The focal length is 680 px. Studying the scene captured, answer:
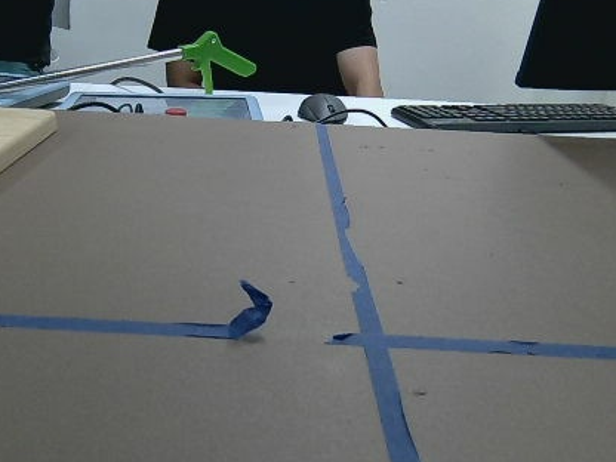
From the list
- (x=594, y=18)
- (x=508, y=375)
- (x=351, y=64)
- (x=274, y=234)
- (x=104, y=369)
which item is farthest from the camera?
(x=351, y=64)

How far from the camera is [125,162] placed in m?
0.507

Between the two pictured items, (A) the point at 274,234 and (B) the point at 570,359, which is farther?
(A) the point at 274,234

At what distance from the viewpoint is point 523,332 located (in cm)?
31.8

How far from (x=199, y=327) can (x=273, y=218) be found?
142 millimetres

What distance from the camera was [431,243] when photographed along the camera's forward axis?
1.336ft

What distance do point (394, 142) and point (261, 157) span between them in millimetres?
135

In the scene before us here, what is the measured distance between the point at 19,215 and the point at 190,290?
13.9cm

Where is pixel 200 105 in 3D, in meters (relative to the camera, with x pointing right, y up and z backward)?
(-0.165, 0.193, -1.044)

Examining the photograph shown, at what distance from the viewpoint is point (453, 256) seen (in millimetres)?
391

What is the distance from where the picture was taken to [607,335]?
32.2cm

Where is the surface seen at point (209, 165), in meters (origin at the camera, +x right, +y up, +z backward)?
(-0.075, 0.050, -0.515)

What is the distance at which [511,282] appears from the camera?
366mm

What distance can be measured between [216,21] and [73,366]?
4.484 ft

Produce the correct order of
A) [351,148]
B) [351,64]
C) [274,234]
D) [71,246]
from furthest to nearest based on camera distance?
[351,64] > [351,148] > [274,234] > [71,246]

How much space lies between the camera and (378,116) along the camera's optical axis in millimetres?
1203

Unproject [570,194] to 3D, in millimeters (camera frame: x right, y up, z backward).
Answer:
(191, 26, -517)

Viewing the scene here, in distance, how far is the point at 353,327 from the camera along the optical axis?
1.006 feet

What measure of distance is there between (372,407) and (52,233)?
21.6cm

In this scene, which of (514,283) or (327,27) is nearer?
(514,283)

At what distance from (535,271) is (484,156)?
0.762 ft

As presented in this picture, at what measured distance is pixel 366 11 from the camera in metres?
1.544
